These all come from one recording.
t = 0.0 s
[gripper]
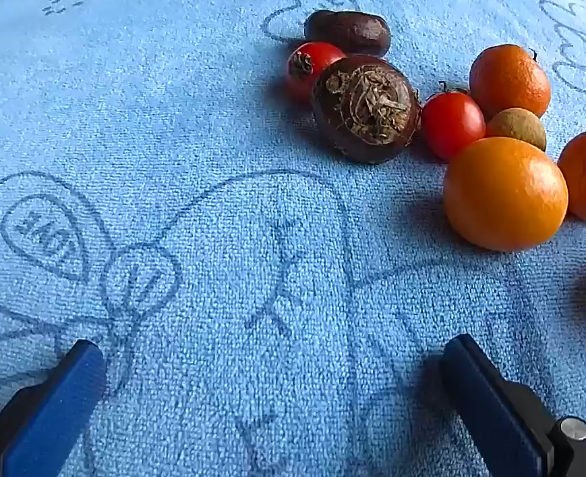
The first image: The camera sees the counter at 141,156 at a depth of 15.2 centimeters.
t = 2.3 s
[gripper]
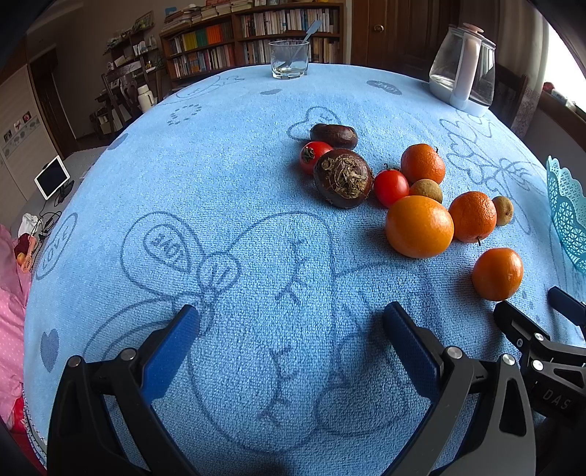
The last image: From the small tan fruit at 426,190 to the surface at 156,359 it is 17.6 centimeters.
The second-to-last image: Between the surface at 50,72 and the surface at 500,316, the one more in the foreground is the surface at 500,316.
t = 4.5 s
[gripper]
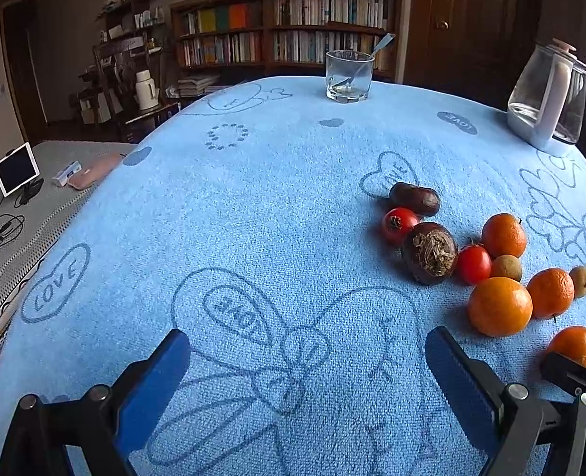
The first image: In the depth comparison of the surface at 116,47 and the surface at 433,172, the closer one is the surface at 433,172.
